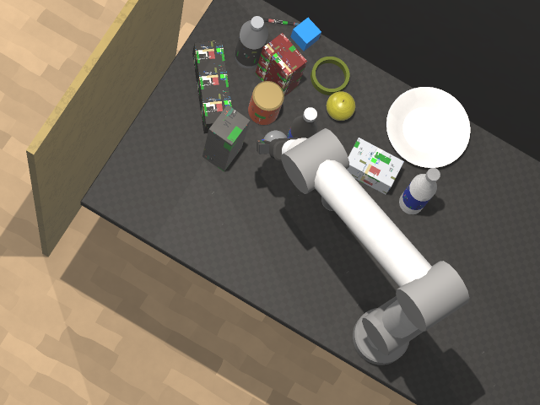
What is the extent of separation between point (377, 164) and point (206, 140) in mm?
414

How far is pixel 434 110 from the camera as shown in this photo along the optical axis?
340.1 centimetres

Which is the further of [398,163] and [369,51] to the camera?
[369,51]

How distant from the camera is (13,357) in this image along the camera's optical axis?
12.700 ft

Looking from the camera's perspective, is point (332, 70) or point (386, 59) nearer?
point (332, 70)

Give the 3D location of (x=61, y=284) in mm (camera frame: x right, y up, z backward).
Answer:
(-592, -233, -3943)

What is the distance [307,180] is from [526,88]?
46.19 inches

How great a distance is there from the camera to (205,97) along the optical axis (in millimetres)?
3270

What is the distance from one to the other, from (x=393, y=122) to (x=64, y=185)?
86.9cm

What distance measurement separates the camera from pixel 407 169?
335.6cm

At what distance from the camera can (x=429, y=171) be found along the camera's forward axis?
3.114 metres

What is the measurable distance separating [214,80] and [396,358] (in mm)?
775

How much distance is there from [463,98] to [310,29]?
0.854m

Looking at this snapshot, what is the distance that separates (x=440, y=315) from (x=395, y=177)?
2.063 ft

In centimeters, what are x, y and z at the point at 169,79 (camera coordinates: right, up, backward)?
(-24.3, 29.5, -334.6)

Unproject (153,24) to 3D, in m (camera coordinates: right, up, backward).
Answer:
(-0.293, 0.450, -3.510)

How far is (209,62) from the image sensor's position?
3.296 meters

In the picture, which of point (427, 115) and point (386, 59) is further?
point (386, 59)

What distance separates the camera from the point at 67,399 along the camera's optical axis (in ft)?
12.653

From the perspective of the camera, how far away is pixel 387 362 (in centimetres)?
318.7

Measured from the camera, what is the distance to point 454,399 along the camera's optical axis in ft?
10.545
